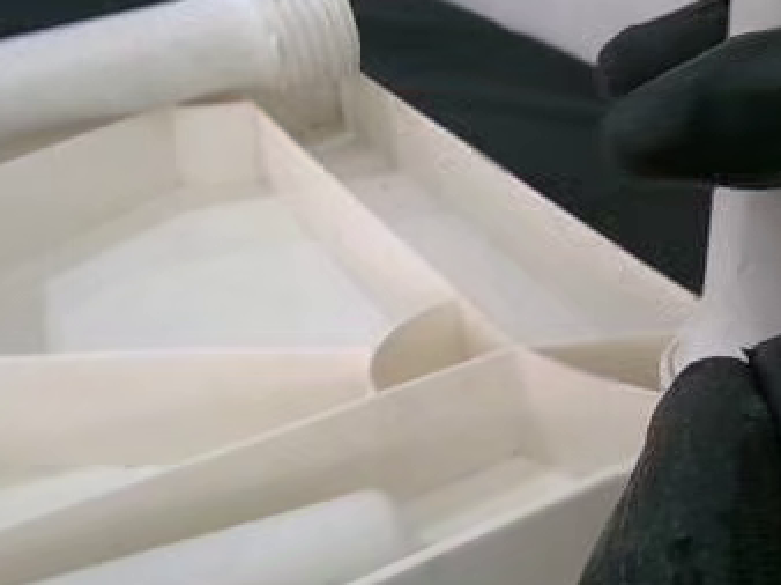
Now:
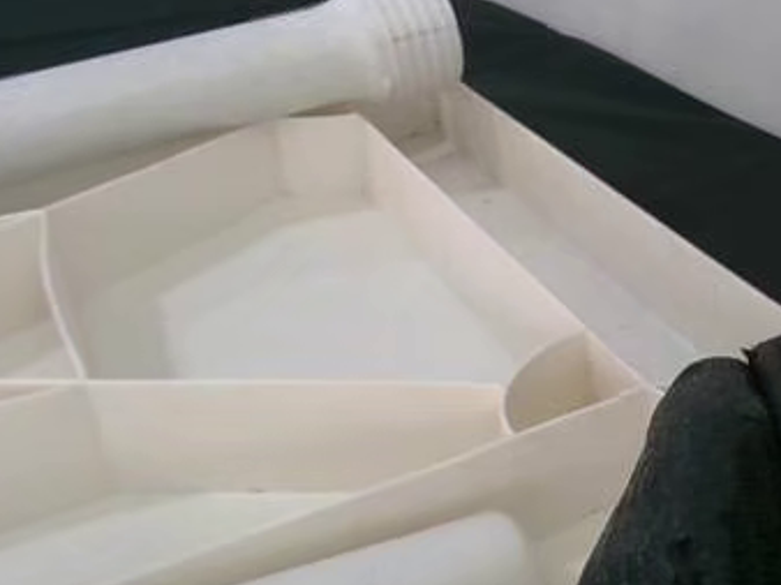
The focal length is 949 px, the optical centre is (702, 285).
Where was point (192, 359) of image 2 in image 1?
[70, 340]
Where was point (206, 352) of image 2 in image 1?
[85, 333]
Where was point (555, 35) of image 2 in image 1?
[489, 30]
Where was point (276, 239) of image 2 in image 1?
[170, 225]
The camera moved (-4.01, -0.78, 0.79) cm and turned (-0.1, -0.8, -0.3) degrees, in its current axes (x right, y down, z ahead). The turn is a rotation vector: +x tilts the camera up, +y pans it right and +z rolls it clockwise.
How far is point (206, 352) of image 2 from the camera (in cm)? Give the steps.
Match in image 1: (85, 333)
Lens distortion: small
Corrected for the turn = (85, 333) rotated by (0.1, 0.8, 0.3) degrees = (103, 328)
Parallax in x = 103 - 206 = -103 px
Pixels from centre = 103 - 702 = -599 px
Depth = (focal length * move right - pixels from centre * move ahead) / parallax = (949 * (-4.01) - (-599) * 0.79) / (-103) = (-3805.49 - (-473.21)) / (-103) = -3332.28 / (-103) = 32.4 cm
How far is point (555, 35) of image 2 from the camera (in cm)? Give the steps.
Match in image 1: (489, 30)
Lens distortion: small
Corrected for the turn = (489, 30) rotated by (0.1, 0.8, 0.3) degrees = (504, 28)
Parallax in x = 504 - 555 = -51 px
Pixels from centre = 504 - 702 = -198 px
Depth = (focal length * move right - pixels from centre * move ahead) / parallax = (949 * (-4.01) - (-198) * 0.79) / (-51) = (-3805.49 - (-156.42)) / (-51) = -3649.07 / (-51) = 71.6 cm
